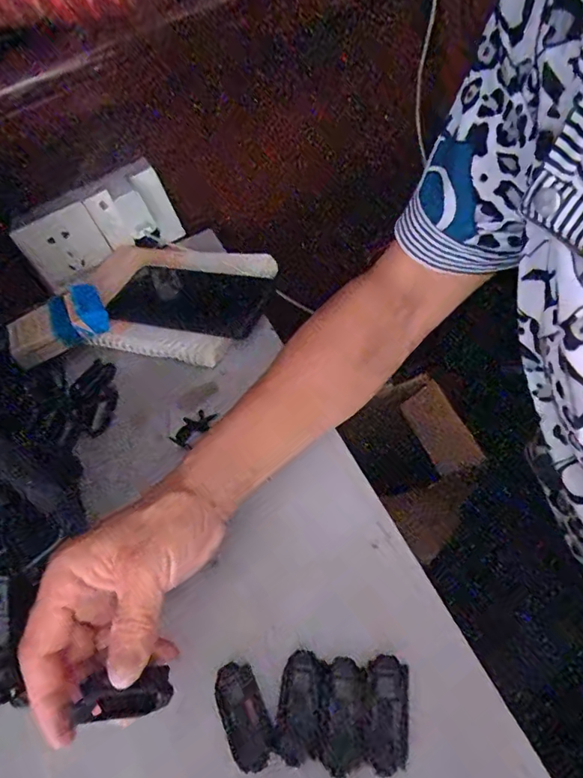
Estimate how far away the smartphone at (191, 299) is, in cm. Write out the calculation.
Opposite edges: (118, 294), (264, 312)
Physical span across the line of sight ≈ 14.6 cm
Span in pixels = √((264 - 118)² + (312 - 294)²) = 147 px
Focal length ≈ 500 px
Distance from the camera = focal length × physical span / span in pixels = 500 × 14.6 / 147 = 49.7 cm
